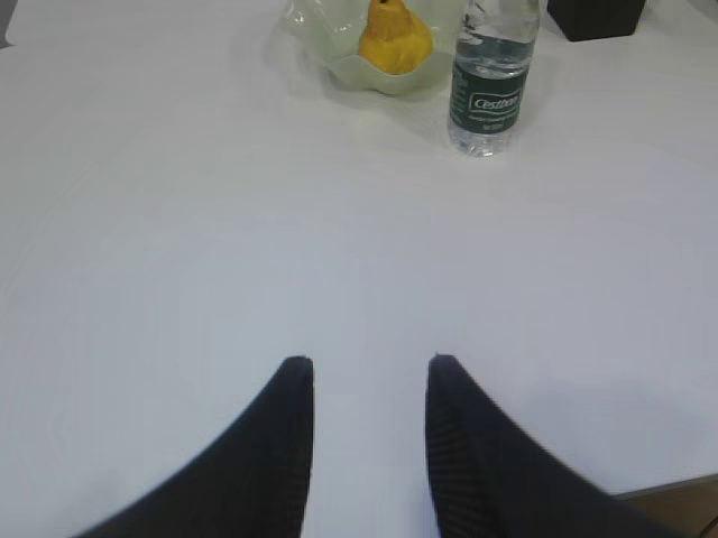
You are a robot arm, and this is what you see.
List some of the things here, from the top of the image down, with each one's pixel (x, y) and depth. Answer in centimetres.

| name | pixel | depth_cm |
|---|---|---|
| translucent green bowl | [330, 31] | 60.6 |
| yellow pear | [394, 39] | 51.4 |
| clear plastic water bottle | [495, 44] | 40.9 |

